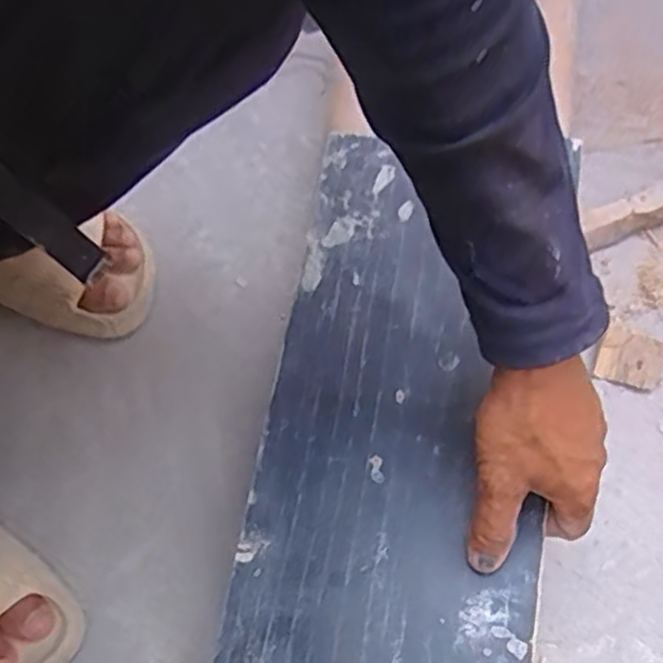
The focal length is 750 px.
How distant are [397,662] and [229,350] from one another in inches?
13.93

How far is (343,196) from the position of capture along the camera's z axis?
629 millimetres

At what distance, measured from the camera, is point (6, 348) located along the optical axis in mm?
689

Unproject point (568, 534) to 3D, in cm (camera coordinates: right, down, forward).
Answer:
(15.1, 12.9, 44.7)

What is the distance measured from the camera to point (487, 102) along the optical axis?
329mm

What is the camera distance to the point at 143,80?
15.20 inches

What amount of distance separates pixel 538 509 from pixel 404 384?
0.132m

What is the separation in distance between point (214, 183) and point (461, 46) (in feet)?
1.664

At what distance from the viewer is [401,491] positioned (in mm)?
487

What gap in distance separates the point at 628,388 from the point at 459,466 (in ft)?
0.857

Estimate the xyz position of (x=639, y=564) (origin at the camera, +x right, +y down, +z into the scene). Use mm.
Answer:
(262, 197, 590)

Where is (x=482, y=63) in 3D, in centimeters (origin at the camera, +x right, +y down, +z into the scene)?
(6.2, -10.1, 32.3)

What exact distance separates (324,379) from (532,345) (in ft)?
0.661

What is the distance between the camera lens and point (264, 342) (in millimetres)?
707

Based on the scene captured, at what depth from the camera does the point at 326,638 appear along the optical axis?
1.464ft

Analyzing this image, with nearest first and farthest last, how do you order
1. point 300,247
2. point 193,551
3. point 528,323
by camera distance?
point 528,323 → point 193,551 → point 300,247

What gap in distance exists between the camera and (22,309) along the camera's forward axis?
0.697 m

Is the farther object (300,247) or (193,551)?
(300,247)

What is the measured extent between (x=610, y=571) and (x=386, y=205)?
1.147 ft

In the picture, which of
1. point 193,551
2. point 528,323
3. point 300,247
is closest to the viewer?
point 528,323

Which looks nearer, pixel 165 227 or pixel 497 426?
pixel 497 426

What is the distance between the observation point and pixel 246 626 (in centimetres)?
46.2
